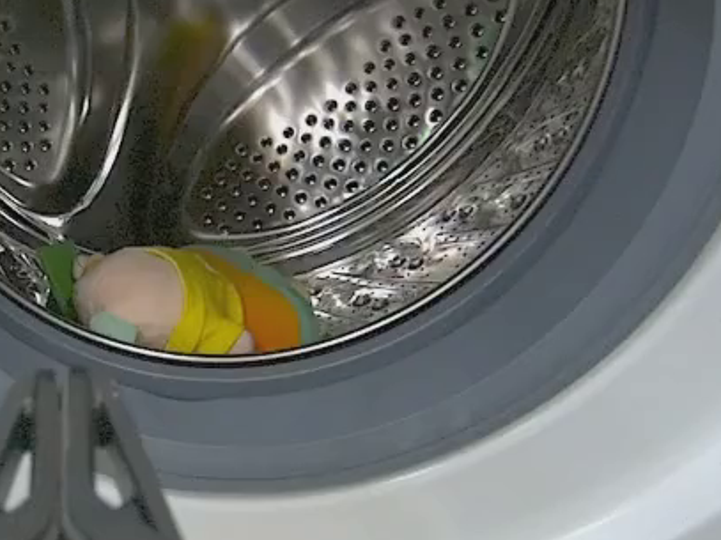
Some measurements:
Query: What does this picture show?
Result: It shows the inside of a front-loading washing machine with a soft, multicolored item in its drum and gripper jaws at the lower left.
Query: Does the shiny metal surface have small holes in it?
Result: Yes, it has many.
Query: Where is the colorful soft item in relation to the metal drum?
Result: The colorful soft item is lying inside the metal drum, at the bottom.
Query: What is the true 3D distance from the point at pixel (181, 303) to the surface at (284, 55)? Round it.
Result: 0.27 meters
Query: camera to the point at pixel (181, 303) distance pls
Round it.
Result: 0.50 meters
